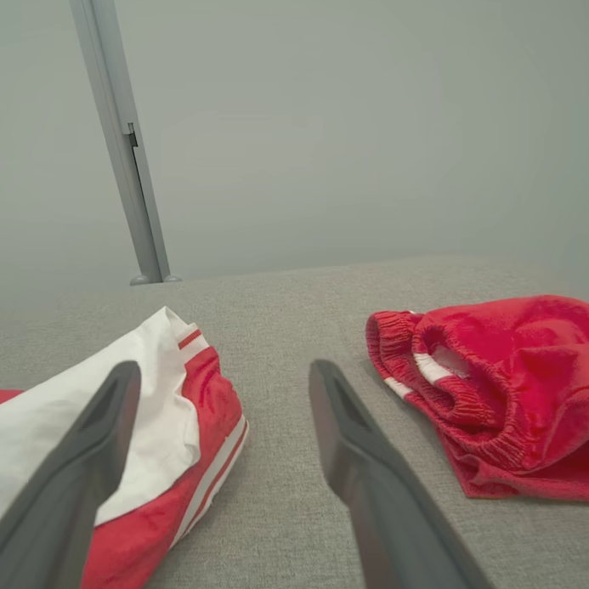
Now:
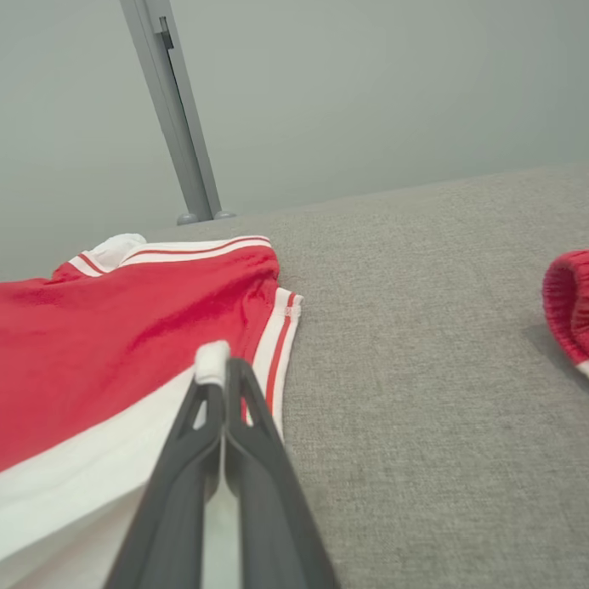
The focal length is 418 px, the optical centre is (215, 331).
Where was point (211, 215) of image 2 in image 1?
[161, 278]
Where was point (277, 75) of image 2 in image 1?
[219, 175]
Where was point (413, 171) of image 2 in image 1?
[325, 255]
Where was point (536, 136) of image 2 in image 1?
[416, 235]
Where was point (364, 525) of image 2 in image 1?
[248, 471]
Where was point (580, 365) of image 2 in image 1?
[386, 379]
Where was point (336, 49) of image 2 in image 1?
[265, 161]
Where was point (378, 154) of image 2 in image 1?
[298, 240]
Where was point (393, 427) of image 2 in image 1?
[273, 416]
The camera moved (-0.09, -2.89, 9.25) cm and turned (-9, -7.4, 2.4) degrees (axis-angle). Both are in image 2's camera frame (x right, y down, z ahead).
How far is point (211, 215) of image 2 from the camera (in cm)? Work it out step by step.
Match in image 1: (161, 278)
Lens distortion: small
With the camera's turn undone = (161, 278) rotated by (9, 7.4, -2.4) degrees = (211, 211)
Disparity in y = 211 - 215 = -4 px, too small to triangulate
Estimated depth ~ 70.7 cm
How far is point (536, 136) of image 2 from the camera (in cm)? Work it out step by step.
Match in image 1: (416, 235)
Lens distortion: too large to triangulate
Estimated depth ~ 53.3 cm
